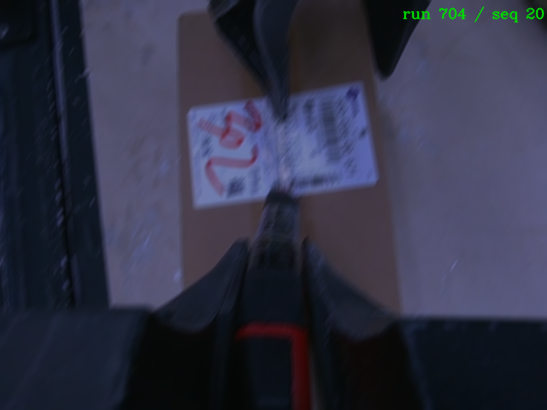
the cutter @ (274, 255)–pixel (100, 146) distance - 0.32 m
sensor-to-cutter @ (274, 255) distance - 0.12 m
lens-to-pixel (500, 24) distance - 0.35 m
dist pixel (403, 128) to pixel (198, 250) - 0.22 m
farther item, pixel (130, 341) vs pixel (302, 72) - Pixel (302, 72)
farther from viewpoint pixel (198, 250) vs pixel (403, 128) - Pixel (403, 128)
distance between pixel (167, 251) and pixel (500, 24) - 0.40 m
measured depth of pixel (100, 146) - 0.38 m
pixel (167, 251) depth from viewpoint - 0.35 m
